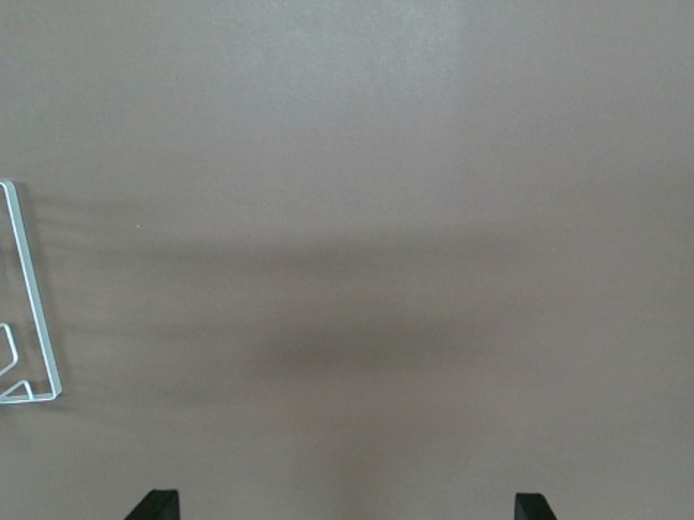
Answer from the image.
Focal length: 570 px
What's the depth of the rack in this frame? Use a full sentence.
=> The picture puts the rack at a depth of 593 mm.
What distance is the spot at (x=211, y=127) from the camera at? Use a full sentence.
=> The depth of the spot at (x=211, y=127) is 551 mm.
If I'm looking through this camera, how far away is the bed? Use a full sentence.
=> I'd need a view that shows the bed, and this one doesn't.
